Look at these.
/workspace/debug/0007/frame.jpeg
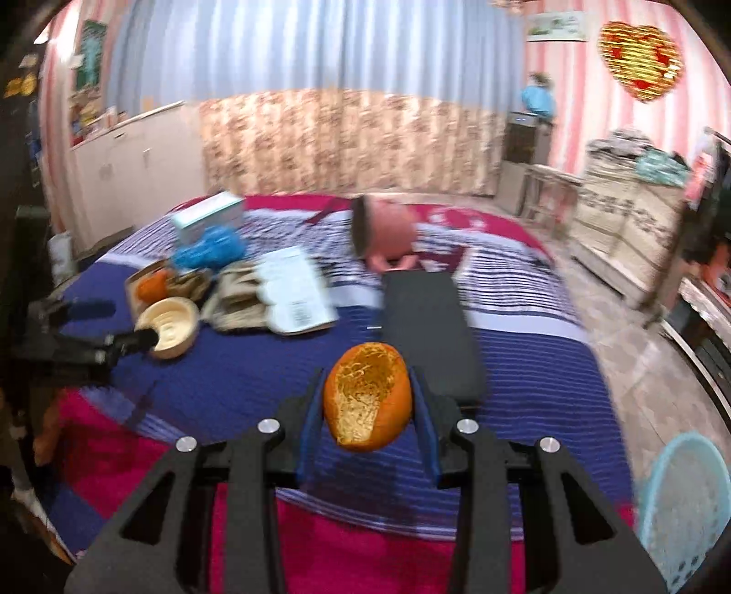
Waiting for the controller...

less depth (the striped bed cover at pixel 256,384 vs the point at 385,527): the point at 385,527
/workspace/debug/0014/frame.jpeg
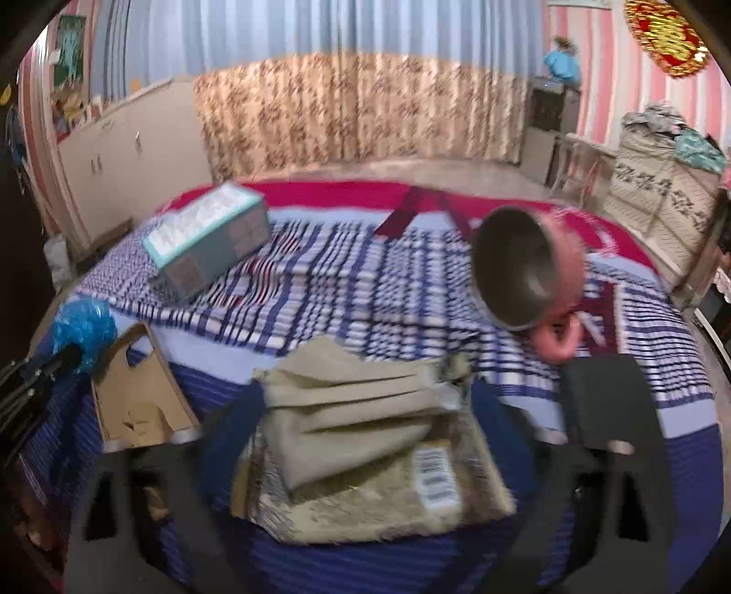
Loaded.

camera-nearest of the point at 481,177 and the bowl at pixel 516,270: the bowl at pixel 516,270
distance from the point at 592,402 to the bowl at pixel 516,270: 0.1 meters
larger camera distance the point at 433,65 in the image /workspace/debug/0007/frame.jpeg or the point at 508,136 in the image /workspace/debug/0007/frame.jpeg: the point at 508,136 in the image /workspace/debug/0007/frame.jpeg
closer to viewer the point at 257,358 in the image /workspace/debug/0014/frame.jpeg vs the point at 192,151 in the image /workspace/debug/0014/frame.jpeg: the point at 257,358 in the image /workspace/debug/0014/frame.jpeg
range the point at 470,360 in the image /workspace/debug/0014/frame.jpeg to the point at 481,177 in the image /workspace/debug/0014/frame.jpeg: 2.2 meters
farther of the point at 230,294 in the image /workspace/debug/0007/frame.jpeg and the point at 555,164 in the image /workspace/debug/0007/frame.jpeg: the point at 555,164 in the image /workspace/debug/0007/frame.jpeg
